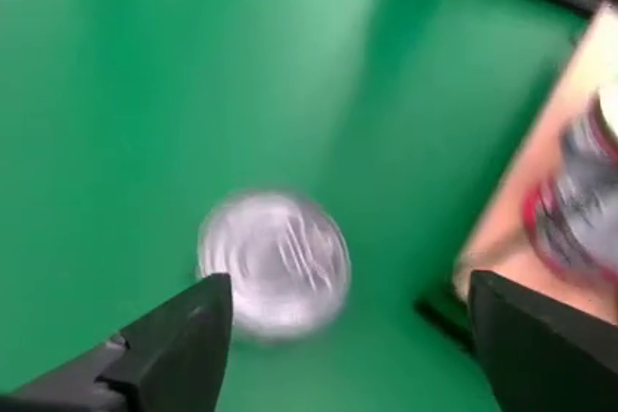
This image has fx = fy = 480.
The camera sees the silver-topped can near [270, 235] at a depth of 27 centimetres.
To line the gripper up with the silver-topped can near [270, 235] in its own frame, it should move 3 centimetres left and 5 centimetres down.
